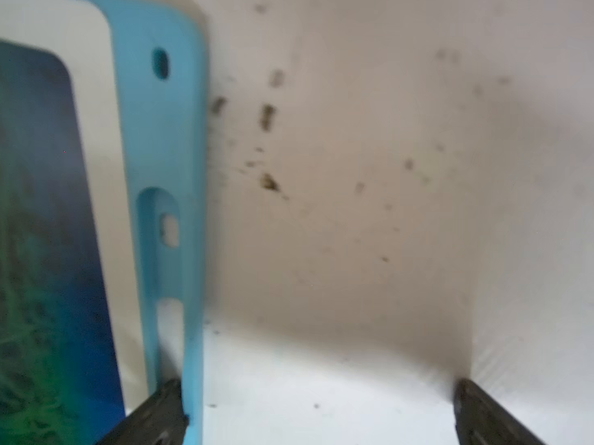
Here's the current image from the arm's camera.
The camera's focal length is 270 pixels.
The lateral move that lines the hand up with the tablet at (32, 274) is 8.1 cm to the left.
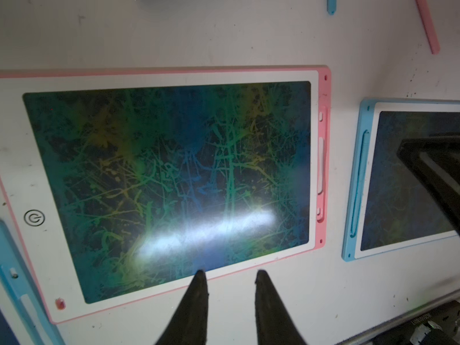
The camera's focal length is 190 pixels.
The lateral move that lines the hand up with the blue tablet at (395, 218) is 22.4 cm to the right.
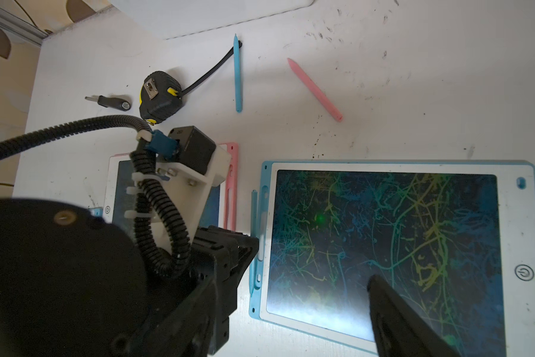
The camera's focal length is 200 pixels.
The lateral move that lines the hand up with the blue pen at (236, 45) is 8.4 cm to the left.
